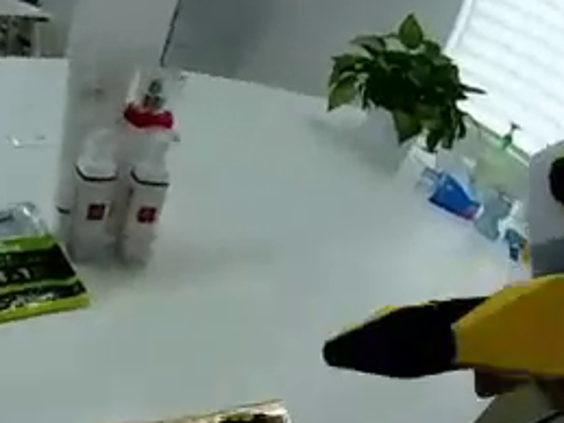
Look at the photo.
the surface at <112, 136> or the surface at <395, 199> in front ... the surface at <112, 136>
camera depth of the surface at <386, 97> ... 109.8 centimeters
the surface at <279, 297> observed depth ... 42.9 centimeters
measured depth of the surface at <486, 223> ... 96.4 centimeters
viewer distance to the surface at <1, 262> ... 31.6 centimeters
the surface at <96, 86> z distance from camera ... 33.1 centimeters
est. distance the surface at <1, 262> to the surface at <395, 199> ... 73.5 centimeters
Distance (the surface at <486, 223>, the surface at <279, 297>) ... 71.1 centimeters
